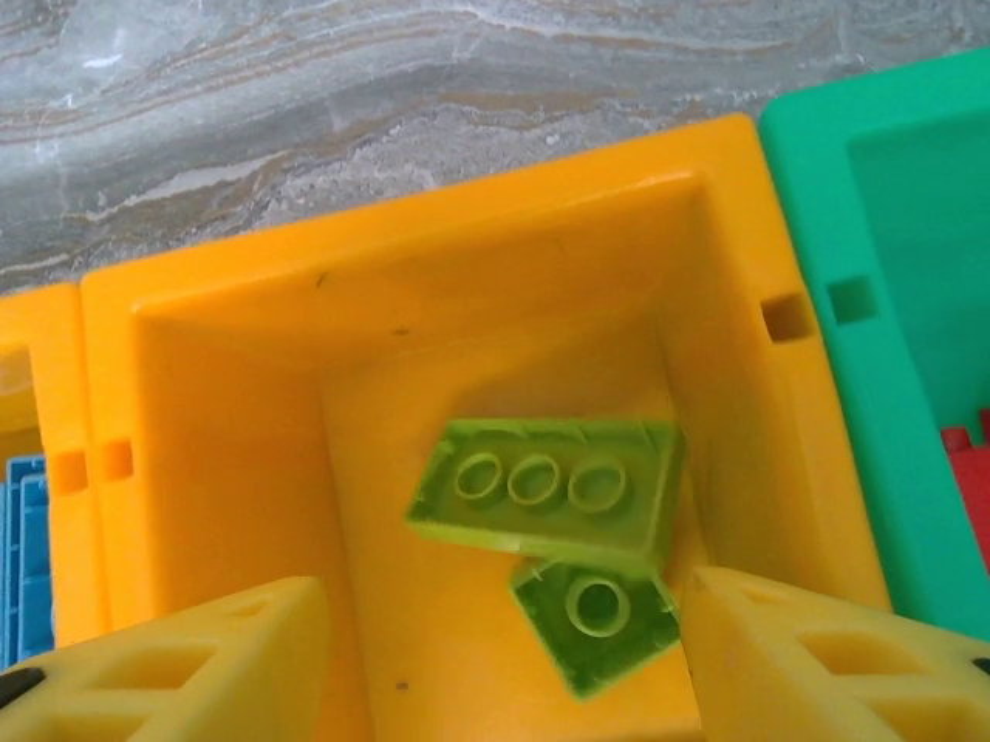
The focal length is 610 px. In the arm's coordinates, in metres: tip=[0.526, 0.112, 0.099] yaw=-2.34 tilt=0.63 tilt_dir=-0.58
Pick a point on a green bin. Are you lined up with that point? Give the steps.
Green bin: at (867, 232)
Going straight down, the gripper lands at: (529, 562)
Error right in the image ≈ 0.057 m
Error up in the image ≈ 0.054 m
Image right, in the arm's axes = (cos(yaw), sin(yaw)) = (cos(-2.34), sin(-2.34)) = (-0.696, -0.718)
Image up, in the arm's axes = (-sin(yaw), cos(yaw)) = (0.718, -0.696)
Move = error right × image right + error up × image up = 0.057 × (-0.696, -0.718) + 0.054 × (0.718, -0.696) = (-0.001, -0.079) m
Target = tip + move = (0.526, 0.112) + (-0.001, -0.079) = (0.525, 0.033) m
Distance to move = √((-0.001)² + (-0.079)²) = 0.079 m
Lined up (within 0.02 m)? 0.079 ≥ 0.02, so no
